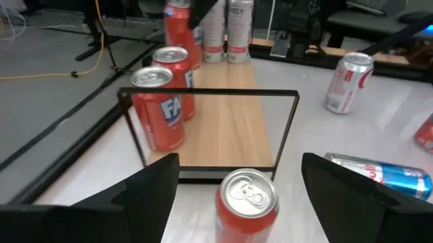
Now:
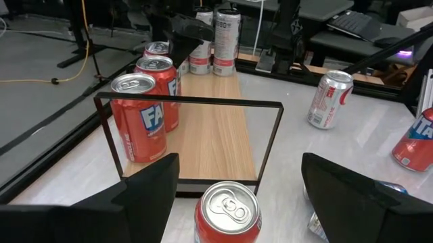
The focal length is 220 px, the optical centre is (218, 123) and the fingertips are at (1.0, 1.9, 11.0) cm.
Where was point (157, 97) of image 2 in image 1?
[176, 90]
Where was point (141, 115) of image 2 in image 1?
[161, 106]
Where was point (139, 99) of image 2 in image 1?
[158, 92]
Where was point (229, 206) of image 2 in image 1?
[247, 192]
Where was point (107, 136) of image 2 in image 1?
[130, 127]
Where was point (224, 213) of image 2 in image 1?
[243, 198]
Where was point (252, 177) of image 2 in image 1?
[269, 163]
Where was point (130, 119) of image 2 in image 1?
[151, 111]
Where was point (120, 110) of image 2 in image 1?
[140, 103]
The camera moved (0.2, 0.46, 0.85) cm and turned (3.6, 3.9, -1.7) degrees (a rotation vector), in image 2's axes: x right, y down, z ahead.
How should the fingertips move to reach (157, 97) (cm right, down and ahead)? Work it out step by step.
Match in image 1: (176, 90)
Lens distortion: small
With the camera's turn undone = (176, 90) rotated by (-3.6, -3.9, 1.7) degrees = (161, 102)
Disparity in y = 102 - 97 = 5 px, too small to triangulate
Estimated depth ≈ 23.0 cm
Right of the camera = (x - centre x) × depth / focal length = (157 - 218) × 23.0 / 220 = -6.4 cm
Down from the camera = (y - centre y) × depth / focal length = (97 - 123) × 23.0 / 220 = -2.7 cm
Offset = (right, down, depth) - fingertips = (-6.4, -2.7, 23.0) - (1.0, 1.9, 11.0) = (-7.4, -4.6, 12.0) cm
Between the fingers? no
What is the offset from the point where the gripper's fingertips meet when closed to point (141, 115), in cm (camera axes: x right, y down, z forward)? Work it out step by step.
Match in image 1: (161, 106)
Lens distortion: small
With the camera's turn undone = (161, 106) rotated by (-3.6, -3.9, 1.7) degrees = (145, 118)
Disparity in x = 145 - 141 = 4 px, too small to triangulate
Estimated depth ≈ 27.2 cm
Right of the camera = (x - centre x) × depth / focal length = (141 - 218) × 27.2 / 220 = -9.5 cm
Down from the camera = (y - centre y) × depth / focal length = (115 - 123) × 27.2 / 220 = -1.0 cm
Offset = (right, down, depth) - fingertips = (-9.5, -1.0, 27.2) - (1.0, 1.9, 11.0) = (-10.5, -2.9, 16.2) cm
Between the fingers? no
